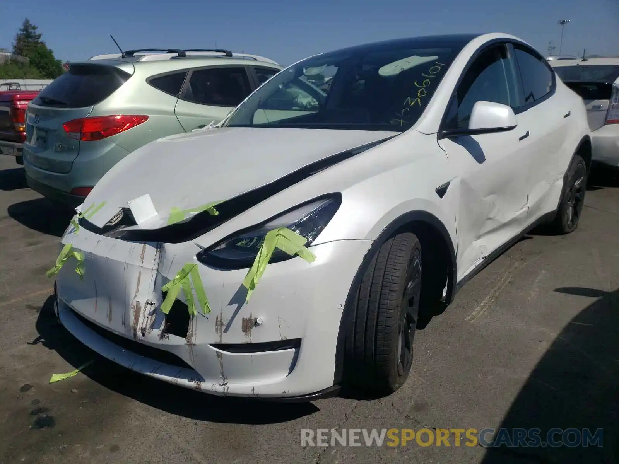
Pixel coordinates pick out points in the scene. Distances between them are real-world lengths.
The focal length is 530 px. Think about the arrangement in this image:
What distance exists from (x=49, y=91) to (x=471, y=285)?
4.19 meters

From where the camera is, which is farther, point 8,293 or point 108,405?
point 8,293

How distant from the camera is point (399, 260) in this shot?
2.30 metres

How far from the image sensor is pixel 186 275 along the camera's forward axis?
205 cm

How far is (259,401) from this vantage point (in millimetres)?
2121

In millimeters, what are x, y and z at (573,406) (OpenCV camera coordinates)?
(1189, 786, 2400)

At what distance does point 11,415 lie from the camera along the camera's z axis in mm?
2404

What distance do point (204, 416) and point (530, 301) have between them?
2.28 m

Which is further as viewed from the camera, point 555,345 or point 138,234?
point 555,345

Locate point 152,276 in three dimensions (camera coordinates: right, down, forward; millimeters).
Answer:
(-632, 178, 2143)

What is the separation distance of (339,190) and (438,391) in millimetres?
1108

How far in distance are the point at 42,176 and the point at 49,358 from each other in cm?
232

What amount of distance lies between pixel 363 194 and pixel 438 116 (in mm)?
882

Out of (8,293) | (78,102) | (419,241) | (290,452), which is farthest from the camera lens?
(78,102)

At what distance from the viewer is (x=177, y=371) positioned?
2.16m

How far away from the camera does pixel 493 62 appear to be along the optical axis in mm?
3484

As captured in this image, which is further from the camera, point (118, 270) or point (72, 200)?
point (72, 200)

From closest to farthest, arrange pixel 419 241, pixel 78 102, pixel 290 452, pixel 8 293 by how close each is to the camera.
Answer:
pixel 290 452, pixel 419 241, pixel 8 293, pixel 78 102

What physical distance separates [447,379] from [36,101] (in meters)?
4.65

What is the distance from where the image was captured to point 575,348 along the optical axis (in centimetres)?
292

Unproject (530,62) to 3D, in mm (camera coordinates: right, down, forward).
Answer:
(1693, -1302, 4082)

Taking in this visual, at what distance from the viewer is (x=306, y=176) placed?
7.57 ft

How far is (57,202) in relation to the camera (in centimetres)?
475
